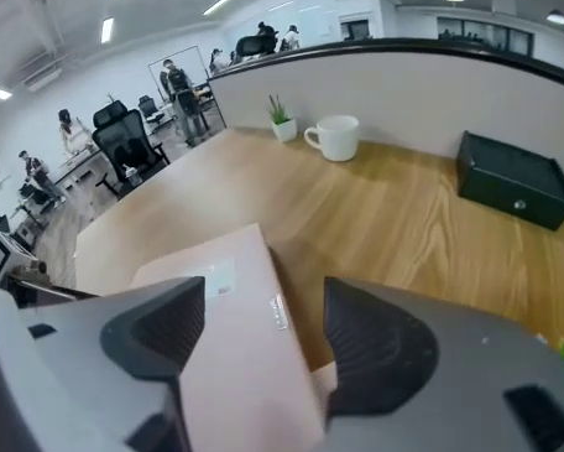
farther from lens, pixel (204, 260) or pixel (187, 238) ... pixel (187, 238)
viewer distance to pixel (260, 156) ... 52.2 cm
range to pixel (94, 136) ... 105.2 cm
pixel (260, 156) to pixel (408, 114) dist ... 41.1 cm
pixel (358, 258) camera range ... 27.8 cm
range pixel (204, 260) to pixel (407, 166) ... 44.9 cm
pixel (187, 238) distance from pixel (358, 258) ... 32.3 cm
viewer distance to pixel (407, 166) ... 37.2 cm
